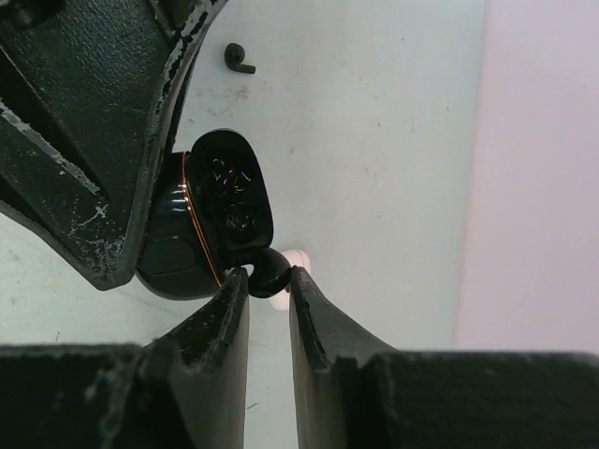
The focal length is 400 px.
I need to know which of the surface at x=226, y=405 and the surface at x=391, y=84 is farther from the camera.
surface at x=391, y=84
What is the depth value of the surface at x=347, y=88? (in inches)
15.8
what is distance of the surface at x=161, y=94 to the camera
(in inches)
3.2
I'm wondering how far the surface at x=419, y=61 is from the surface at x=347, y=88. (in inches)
5.6
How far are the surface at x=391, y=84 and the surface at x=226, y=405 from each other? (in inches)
17.5
